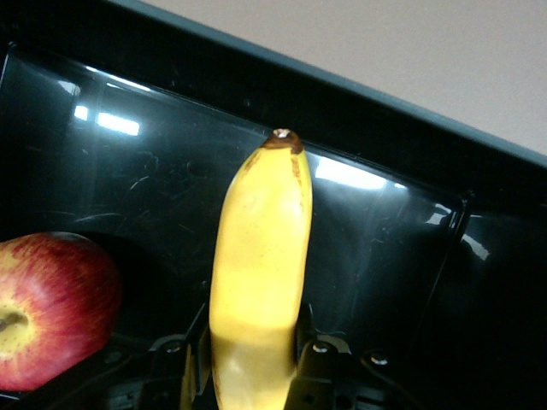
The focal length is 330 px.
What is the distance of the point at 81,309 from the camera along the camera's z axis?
0.487ft

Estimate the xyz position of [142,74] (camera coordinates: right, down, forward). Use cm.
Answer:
(-7.6, -7.6, 18.8)

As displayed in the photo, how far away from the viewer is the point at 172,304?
0.215m

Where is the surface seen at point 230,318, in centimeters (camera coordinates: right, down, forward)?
(-1.9, 4.4, 13.3)

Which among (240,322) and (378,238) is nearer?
(240,322)

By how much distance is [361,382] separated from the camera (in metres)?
0.106

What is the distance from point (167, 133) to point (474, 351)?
221 mm

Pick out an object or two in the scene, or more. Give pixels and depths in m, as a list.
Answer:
- box (384, 248): 0.222 m
- banana (261, 248): 0.129 m
- apple (47, 307): 0.142 m

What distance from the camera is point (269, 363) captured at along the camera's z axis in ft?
0.444

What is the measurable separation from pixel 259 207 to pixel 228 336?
5.5cm

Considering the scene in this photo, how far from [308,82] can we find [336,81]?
1.0 centimetres

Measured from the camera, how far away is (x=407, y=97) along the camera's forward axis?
0.212 metres

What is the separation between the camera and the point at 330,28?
0.665 feet

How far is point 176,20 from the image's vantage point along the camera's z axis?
0.104 meters

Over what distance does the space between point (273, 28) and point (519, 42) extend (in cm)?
16.0

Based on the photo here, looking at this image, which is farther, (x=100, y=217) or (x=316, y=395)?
(x=100, y=217)

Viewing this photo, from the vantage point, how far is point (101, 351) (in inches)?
4.38

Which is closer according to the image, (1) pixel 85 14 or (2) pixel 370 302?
(1) pixel 85 14
